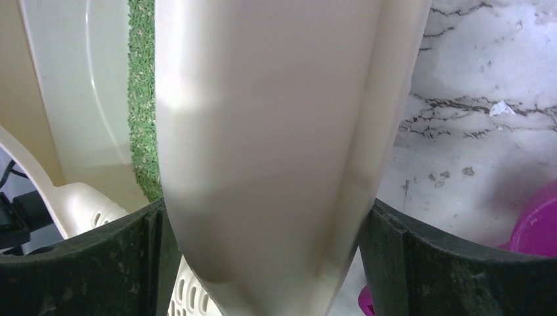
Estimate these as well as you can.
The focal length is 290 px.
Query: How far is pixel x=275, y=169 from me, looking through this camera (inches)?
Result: 4.2 in.
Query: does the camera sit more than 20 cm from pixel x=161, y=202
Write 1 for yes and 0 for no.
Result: 0
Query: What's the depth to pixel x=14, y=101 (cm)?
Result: 25.4 cm.
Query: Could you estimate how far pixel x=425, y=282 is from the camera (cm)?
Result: 7.3 cm.
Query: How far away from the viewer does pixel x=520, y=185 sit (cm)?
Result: 15.3 cm.
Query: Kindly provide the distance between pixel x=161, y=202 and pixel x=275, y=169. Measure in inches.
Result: 2.1 in.
